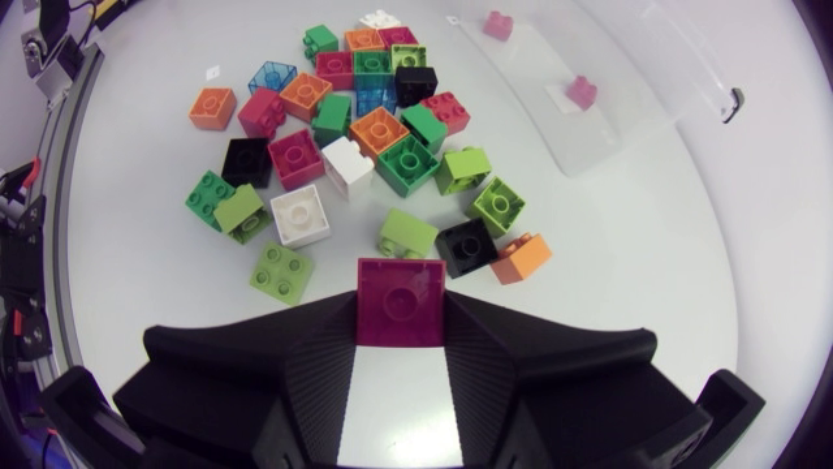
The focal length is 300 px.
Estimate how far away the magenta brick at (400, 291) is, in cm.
10.9
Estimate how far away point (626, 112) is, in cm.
26.3
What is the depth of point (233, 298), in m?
0.17
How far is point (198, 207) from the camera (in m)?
0.17
